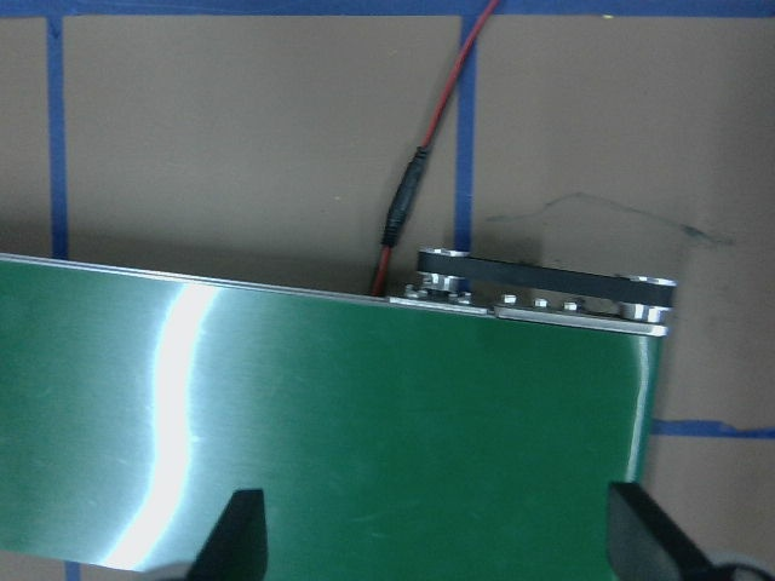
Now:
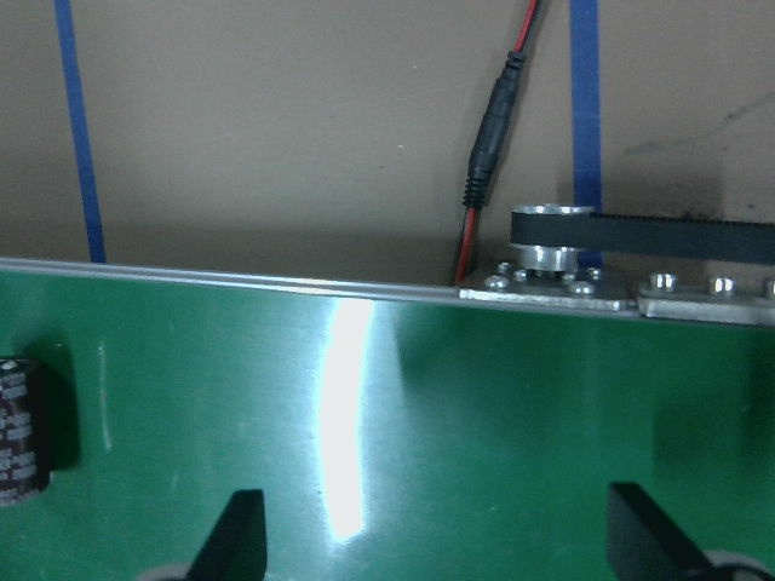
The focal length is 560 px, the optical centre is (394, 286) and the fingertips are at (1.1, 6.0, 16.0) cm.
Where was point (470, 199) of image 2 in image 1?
[386, 240]
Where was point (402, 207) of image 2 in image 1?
[336, 241]
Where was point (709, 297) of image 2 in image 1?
[533, 308]
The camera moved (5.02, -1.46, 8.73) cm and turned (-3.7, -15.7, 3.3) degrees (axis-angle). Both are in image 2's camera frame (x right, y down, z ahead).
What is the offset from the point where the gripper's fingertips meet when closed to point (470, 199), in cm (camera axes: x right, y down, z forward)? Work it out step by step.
In image 1: (386, 240)
Lens distortion: small
Without the rotation = (386, 240) rotated by (3.7, 15.7, -3.3) degrees = (539, 197)
Shift in x = 539 - 470 = 69 px
Pixels from centre = 539 - 394 = 145 px
Depth = (focal length * move right - pixels from centre * move ahead) / shift = (560 * 5.02 - 145 * 8.73) / 69 = (2811.2 - 1265.85) / 69 = 1545.35 / 69 = 22.4 cm
Right of the camera = (x - centre x) * depth / focal length = (470 - 394) * 22.4 / 560 = 3.0 cm
Down from the camera = (y - centre y) * depth / focal length = (199 - 286) * 22.4 / 560 = -3.5 cm
From the fingertips = (right, down, depth) - fingertips = (3.0, -3.5, 22.4) - (1.1, 6.0, 16.0) = (1.9, -9.5, 6.4) cm
Would the fingertips close on that exact spot? no
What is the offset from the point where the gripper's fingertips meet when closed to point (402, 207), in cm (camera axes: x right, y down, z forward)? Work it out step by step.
In image 1: (336, 241)
Lens distortion: small
Without the rotation = (336, 241) rotated by (3.7, 15.7, -3.3) degrees = (487, 203)
Shift in x = 487 - 402 = 85 px
Pixels from centre = 487 - 394 = 93 px
Depth = (focal length * move right - pixels from centre * move ahead) / shift = (560 * 5.02 - 93 * 8.73) / 85 = (2811.2 - 811.89) / 85 = 1999.31 / 85 = 23.5 cm
Right of the camera = (x - centre x) * depth / focal length = (402 - 394) * 23.5 / 560 = 0.3 cm
Down from the camera = (y - centre y) * depth / focal length = (207 - 286) * 23.5 / 560 = -3.3 cm
From the fingertips = (right, down, depth) - fingertips = (0.3, -3.3, 23.5) - (1.1, 6.0, 16.0) = (-0.8, -9.3, 7.5) cm
Would the fingertips close on that exact spot? no
